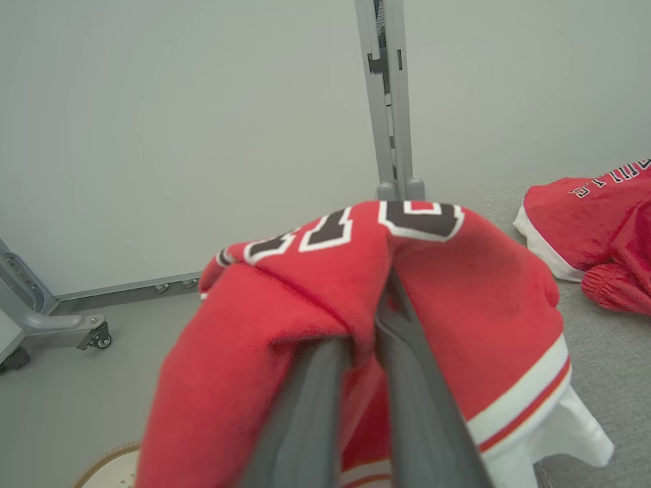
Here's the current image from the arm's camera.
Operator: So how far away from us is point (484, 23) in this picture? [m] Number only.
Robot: 0.614
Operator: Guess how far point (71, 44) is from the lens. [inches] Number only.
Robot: 26.0
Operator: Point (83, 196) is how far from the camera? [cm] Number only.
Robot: 83.0
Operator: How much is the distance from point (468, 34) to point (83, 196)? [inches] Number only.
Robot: 36.1
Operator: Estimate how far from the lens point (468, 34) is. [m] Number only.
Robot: 0.626
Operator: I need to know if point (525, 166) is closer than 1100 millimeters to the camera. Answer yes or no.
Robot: yes
